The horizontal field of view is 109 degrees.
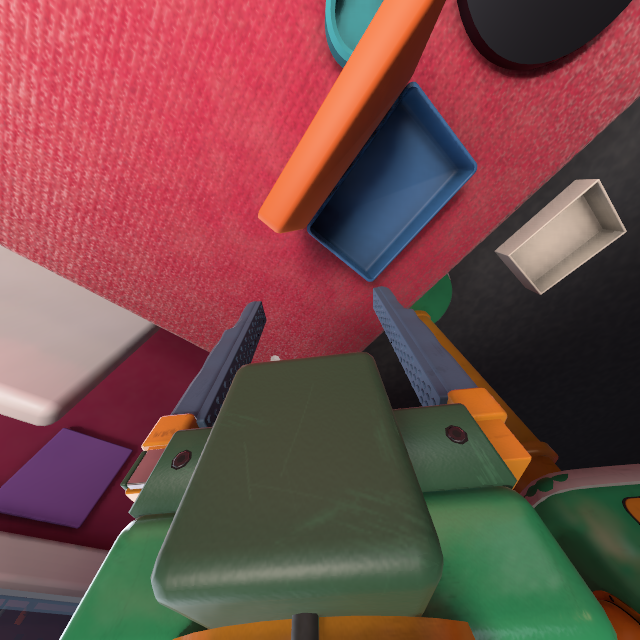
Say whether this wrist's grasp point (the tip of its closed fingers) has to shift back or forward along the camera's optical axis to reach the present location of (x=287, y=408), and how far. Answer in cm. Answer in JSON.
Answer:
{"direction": "back", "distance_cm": 12.9}

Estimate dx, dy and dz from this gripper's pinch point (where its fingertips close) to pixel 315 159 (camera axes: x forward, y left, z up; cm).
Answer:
(-1.2, 0.2, 9.9)

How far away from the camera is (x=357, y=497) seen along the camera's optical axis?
0.088 feet

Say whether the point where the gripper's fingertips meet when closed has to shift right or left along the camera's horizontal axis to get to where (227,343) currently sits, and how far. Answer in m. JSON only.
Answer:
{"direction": "left", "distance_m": 0.047}

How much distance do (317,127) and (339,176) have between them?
3.95 inches

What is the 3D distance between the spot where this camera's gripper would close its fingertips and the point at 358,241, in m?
0.204

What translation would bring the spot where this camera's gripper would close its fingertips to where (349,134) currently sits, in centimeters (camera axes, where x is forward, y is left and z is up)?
(-0.9, -2.2, 11.9)

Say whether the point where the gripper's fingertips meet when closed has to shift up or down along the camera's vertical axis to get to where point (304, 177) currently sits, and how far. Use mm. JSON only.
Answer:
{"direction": "up", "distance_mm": 90}

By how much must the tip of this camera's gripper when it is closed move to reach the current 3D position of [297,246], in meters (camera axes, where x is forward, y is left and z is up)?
(0.171, 0.032, 0.099)

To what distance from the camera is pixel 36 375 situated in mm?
372

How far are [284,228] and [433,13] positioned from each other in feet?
0.510

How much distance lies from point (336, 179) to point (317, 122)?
9.5cm

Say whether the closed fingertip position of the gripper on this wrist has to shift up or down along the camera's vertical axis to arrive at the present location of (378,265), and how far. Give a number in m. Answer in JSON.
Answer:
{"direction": "up", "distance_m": 0.069}

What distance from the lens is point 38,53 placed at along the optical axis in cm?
23.6

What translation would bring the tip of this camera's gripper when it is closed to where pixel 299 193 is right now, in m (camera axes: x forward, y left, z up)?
(-0.003, 0.014, 0.081)

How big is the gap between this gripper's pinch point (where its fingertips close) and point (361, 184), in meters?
0.218

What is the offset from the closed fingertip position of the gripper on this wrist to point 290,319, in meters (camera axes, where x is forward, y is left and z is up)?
(0.234, 0.051, -0.011)

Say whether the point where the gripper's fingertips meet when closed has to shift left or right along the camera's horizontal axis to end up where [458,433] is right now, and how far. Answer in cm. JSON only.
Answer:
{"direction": "right", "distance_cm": 3.4}

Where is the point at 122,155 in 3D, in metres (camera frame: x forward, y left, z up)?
(0.280, 0.245, 0.204)

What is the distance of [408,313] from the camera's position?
0.407 ft
